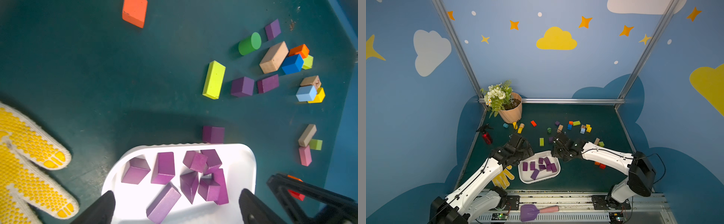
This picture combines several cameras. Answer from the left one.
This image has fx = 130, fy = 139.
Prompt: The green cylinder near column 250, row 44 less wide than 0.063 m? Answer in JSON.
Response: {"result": true}

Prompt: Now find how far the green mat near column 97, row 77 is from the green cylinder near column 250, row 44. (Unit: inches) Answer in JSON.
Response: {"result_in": 10.9}

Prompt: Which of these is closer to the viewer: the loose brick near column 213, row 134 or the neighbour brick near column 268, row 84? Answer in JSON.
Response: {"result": "loose brick"}

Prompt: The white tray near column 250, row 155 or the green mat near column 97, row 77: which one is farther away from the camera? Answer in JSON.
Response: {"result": "white tray"}

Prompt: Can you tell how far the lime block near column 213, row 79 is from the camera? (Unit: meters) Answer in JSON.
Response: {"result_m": 0.233}

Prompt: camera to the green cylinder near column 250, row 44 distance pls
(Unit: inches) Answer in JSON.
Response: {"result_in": 9.6}

